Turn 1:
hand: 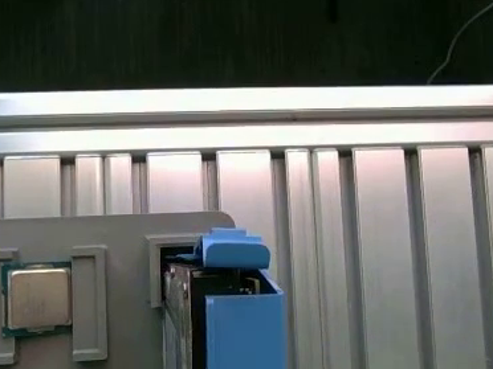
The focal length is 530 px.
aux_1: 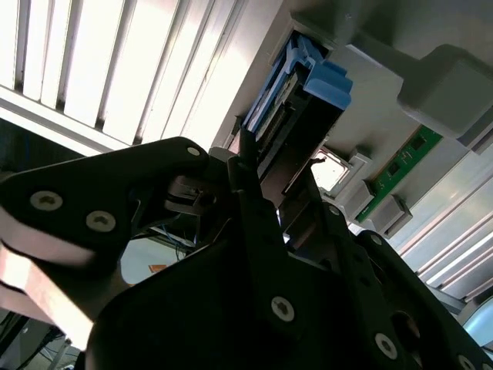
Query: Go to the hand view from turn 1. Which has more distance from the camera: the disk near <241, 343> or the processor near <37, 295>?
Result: processor
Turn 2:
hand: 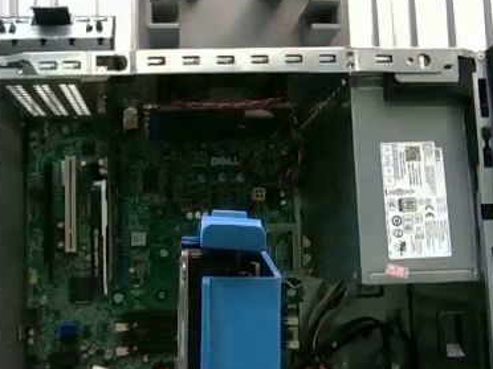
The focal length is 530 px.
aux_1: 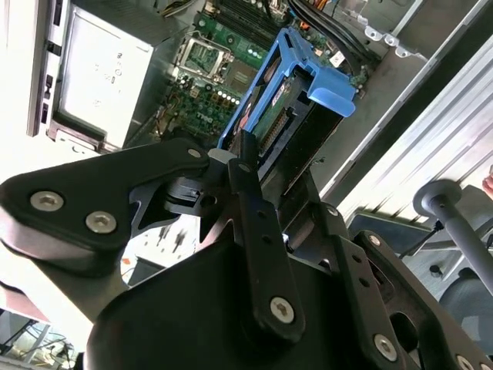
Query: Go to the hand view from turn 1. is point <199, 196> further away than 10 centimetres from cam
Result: Yes.
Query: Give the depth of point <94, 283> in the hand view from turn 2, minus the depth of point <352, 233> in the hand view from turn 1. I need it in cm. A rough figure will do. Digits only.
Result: 8
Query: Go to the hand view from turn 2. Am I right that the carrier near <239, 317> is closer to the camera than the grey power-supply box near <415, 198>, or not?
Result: Yes.
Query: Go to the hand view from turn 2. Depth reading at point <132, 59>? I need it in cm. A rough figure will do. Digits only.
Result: 33
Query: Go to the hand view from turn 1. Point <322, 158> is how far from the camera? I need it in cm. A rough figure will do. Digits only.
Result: 31
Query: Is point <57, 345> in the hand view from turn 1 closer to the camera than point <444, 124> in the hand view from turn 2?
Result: Yes.
